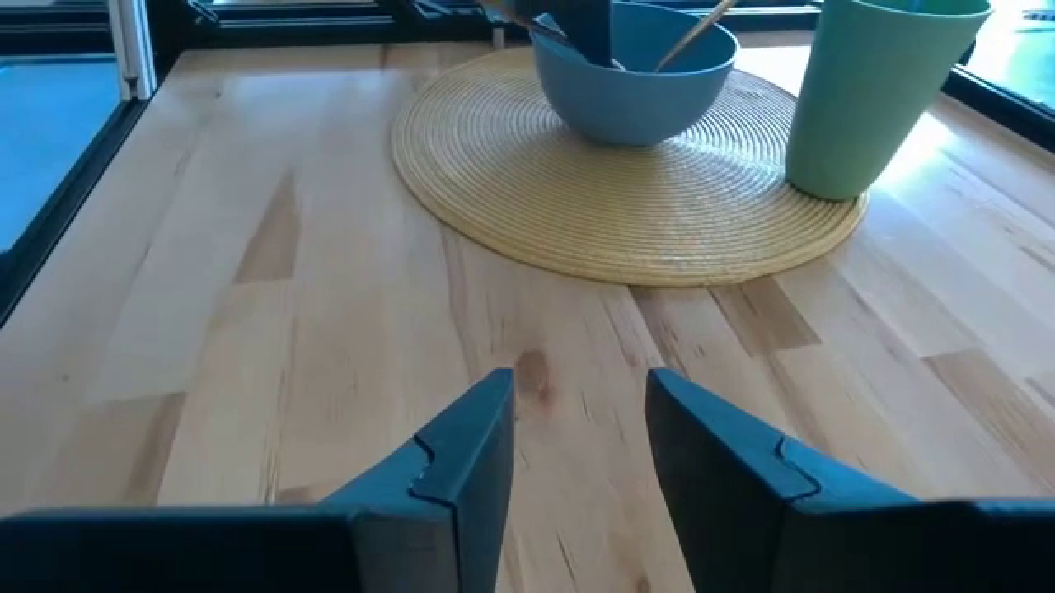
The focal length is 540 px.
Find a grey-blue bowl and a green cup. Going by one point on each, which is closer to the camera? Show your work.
Grey-blue bowl: pixel (632, 107), depth ≈ 35.1 cm
Green cup: pixel (892, 43), depth ≈ 28.4 cm
Compare the depths: 28.4 < 35.1
Closer: green cup
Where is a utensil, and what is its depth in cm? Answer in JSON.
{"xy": [689, 38], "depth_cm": 40.3}
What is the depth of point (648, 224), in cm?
33.2
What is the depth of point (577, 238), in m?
0.320
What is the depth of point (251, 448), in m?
0.216
